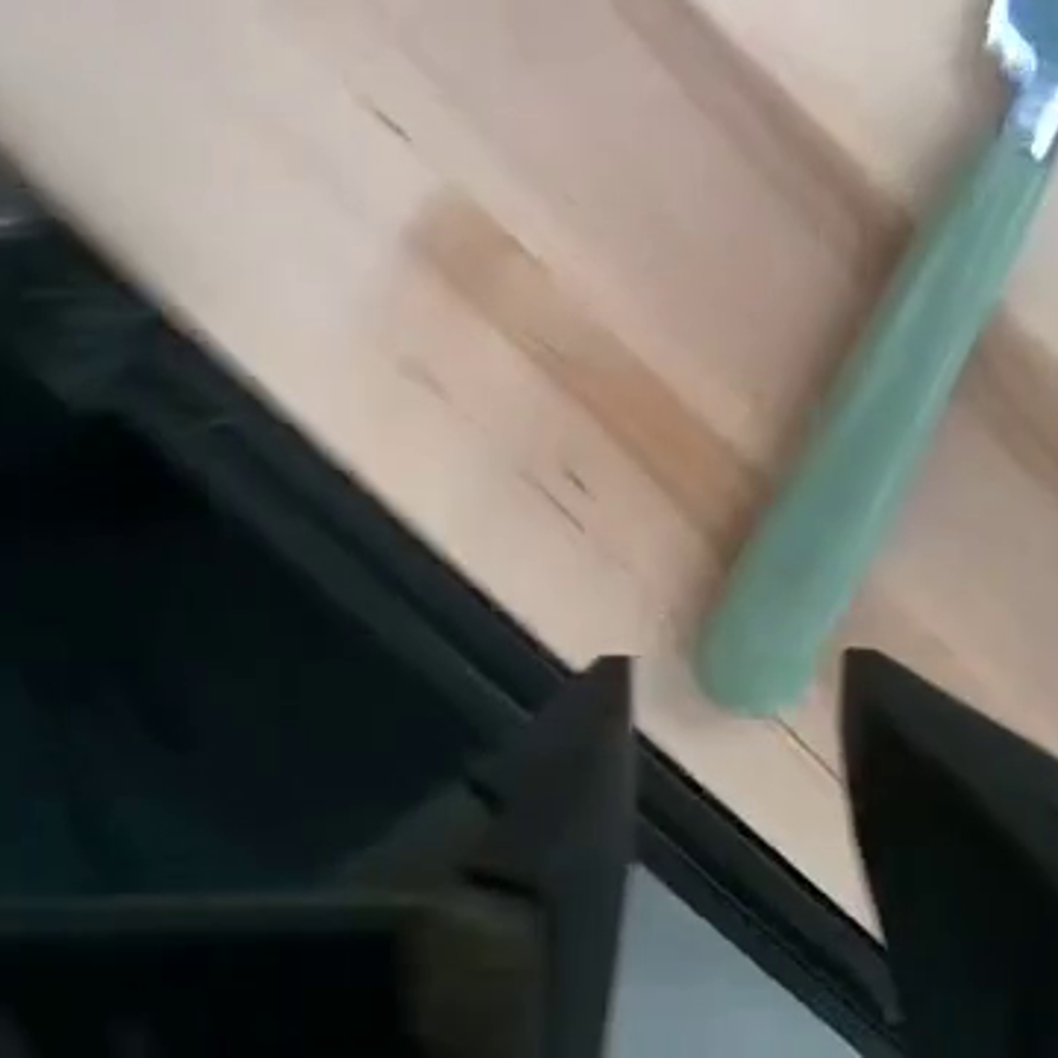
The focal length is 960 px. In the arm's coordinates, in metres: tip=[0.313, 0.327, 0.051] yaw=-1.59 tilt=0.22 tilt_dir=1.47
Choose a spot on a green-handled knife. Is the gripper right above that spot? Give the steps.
Green-handled knife: pixel (886, 398)
Spot straight below the gripper: (783, 540)
Gap right in the picture ≈ 0.015 m
Gap up in the picture ≈ 0.024 m
Picture right, in the arm's axes = (cos(yaw), sin(yaw)) = (cos(-1.59), sin(-1.59)) = (-0.019, -1.000)
Picture up, in the arm's axes = (-sin(yaw), cos(yaw)) = (1.000, -0.019)
Move = gap right × picture right + gap up × picture up = 0.015 × (-0.019, -1.000) + 0.024 × (1.000, -0.019) = (0.024, -0.015) m
Goal = tip + move = (0.313, 0.327) + (0.024, -0.015) = (0.337, 0.312) m
Distance to move = √(0.024² + (-0.015)²) = 0.028 m
Lined up (within 0.02 m)? 0.028 ≥ 0.02, so no
